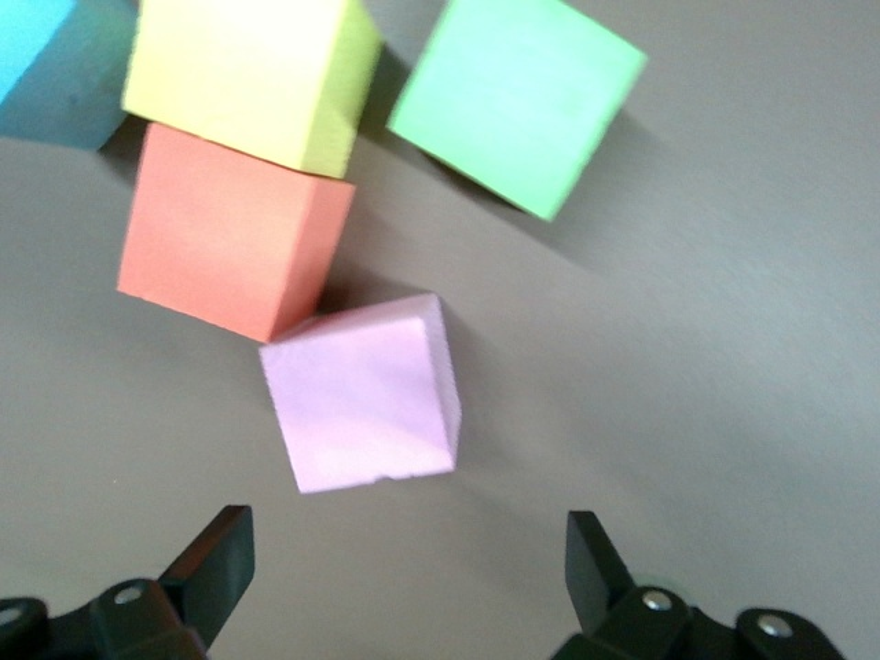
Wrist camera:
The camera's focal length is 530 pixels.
- In standard image pixel coordinates, would the check x(the purple block at [362, 378]) > x(the green foam cube at [517, 85]) pass?
- no
- Someone behind the camera has a finger on the salmon-coloured block at [234, 237]. Should I tell them to slide it left or right to reach the green foam cube at [517, 85]?
- right
- After spinning the image half a turn, is the salmon-coloured block at [234, 237] on the right-hand side?
- yes
